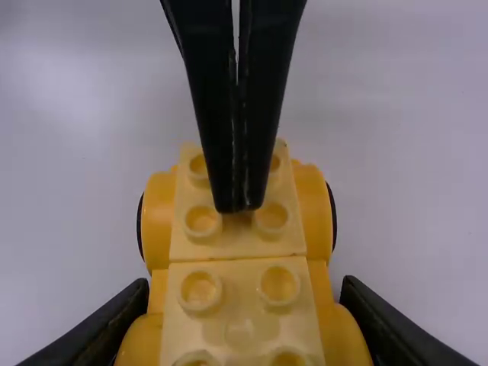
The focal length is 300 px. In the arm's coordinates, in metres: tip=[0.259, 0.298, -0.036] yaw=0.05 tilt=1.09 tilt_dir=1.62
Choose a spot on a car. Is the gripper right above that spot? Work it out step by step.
Car: at (237, 313)
Going straight down, the gripper lands at: (247, 296)
Error right in the picture ≈ -0.002 m
Error up in the picture ≈ -0.014 m
Picture right, in the arm's axes = (cos(yaw), sin(yaw)) = (cos(0.05), sin(0.05)) = (0.999, 0.050)
Picture up, in the arm's axes = (-sin(yaw), cos(yaw)) = (-0.050, 0.999)
Move = error right × picture right + error up × picture up = -0.002 × (0.999, 0.050) + (-0.014) × (-0.050, 0.999) = (-0.001, -0.014) m
Goal = tip + move = (0.259, 0.298) + (-0.001, -0.014) = (0.258, 0.284) m
Length of the move = √((-0.001)² + (-0.014)²) = 0.014 m
Lined up (within 0.02 m)? 0.014 < 0.02, so yes
